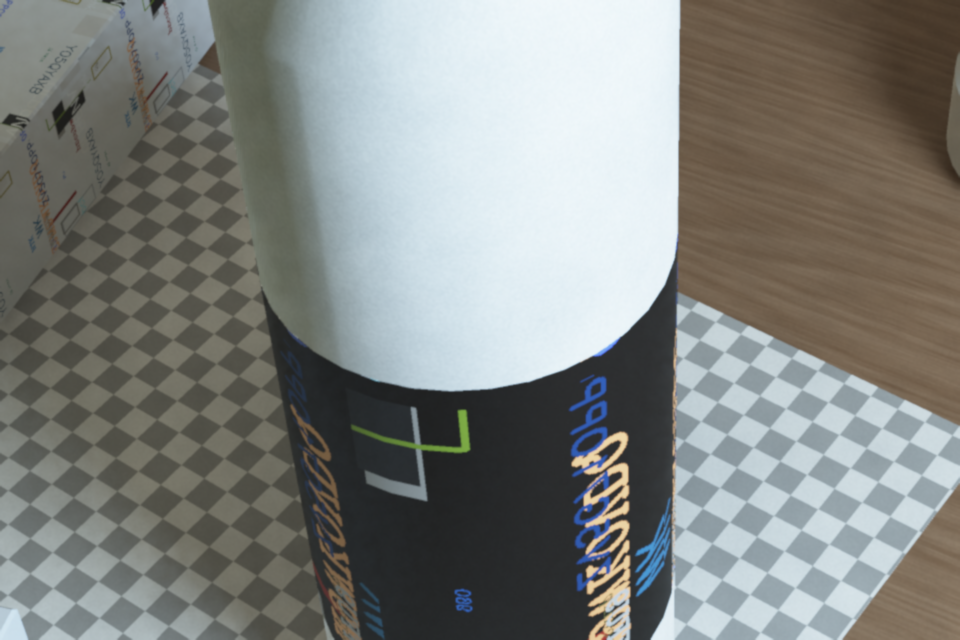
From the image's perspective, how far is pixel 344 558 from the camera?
19.43 inches

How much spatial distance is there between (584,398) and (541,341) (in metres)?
0.023

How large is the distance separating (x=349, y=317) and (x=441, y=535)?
0.064 meters

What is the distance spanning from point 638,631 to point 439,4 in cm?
19.9

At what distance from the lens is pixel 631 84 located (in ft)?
1.300

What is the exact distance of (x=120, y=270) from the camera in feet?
2.235

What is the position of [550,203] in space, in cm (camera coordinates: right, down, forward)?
(1.3, -2.1, 40.1)

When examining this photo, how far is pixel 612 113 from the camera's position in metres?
0.396

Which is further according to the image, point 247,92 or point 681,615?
point 681,615

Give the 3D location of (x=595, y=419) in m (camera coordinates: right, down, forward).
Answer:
(0.023, 0.020, 0.451)

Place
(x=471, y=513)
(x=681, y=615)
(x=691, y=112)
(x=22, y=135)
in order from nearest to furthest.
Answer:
1. (x=471, y=513)
2. (x=681, y=615)
3. (x=22, y=135)
4. (x=691, y=112)

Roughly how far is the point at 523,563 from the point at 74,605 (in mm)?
170

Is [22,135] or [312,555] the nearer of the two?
[312,555]

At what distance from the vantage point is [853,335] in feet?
2.118

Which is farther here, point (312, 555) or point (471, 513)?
point (312, 555)

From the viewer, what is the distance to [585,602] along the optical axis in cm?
49.3

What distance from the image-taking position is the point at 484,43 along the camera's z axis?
374 millimetres

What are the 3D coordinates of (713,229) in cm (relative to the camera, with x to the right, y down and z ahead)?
(7.1, -2.8, 67.9)

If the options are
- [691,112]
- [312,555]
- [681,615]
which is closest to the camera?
[312,555]

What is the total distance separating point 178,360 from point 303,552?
8.3cm

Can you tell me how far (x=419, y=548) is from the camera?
47.3 cm

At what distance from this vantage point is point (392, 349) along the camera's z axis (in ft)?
1.401

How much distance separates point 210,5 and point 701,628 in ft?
0.815
